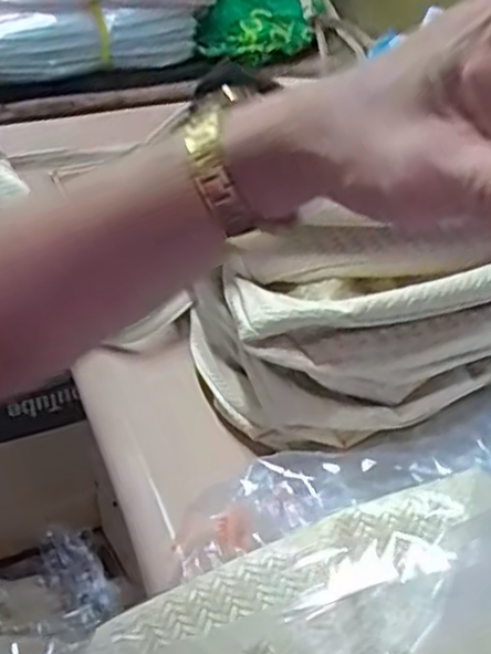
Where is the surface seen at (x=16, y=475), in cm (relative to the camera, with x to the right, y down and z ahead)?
(-27.5, 17.9, 92.8)

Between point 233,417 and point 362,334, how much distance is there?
13.4cm

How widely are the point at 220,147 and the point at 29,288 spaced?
9.4 centimetres

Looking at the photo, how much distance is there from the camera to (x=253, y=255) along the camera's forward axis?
0.58m

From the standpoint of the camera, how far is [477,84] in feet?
0.68

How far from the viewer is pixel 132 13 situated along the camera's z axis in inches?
52.37

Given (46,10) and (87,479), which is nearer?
(87,479)

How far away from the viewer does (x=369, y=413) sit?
1.848ft

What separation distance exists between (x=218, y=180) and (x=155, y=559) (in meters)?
0.44

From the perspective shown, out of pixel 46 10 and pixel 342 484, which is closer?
pixel 342 484

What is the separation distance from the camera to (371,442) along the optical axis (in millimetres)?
587

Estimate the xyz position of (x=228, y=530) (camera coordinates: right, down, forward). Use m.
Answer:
(-0.013, 0.149, 0.556)

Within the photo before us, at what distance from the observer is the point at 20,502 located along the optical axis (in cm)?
94.5

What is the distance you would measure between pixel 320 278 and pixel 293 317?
0.07m

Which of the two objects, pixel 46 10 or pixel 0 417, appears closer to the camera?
pixel 0 417

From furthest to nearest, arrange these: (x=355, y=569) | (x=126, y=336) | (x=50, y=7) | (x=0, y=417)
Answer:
(x=50, y=7), (x=0, y=417), (x=126, y=336), (x=355, y=569)

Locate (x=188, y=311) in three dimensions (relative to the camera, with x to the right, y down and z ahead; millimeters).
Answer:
(-52, -13, 720)

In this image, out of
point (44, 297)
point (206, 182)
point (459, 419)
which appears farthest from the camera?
point (459, 419)

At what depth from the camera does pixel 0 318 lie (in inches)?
12.22

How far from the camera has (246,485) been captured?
0.50 metres

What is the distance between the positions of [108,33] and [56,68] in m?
0.10

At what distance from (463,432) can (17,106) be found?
98.1 centimetres

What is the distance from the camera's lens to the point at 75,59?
1306 millimetres
